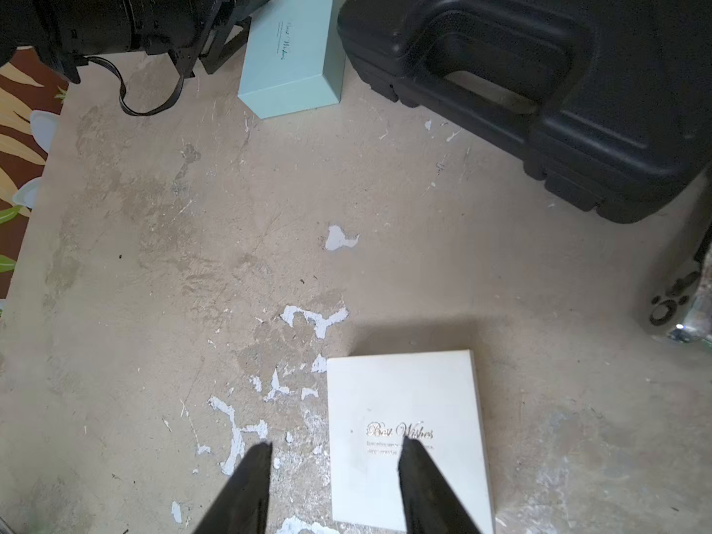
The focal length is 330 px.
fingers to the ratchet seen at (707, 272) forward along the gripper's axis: 0.082 metres
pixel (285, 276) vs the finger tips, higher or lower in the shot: higher
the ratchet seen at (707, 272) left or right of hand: right
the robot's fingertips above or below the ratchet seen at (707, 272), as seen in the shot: below
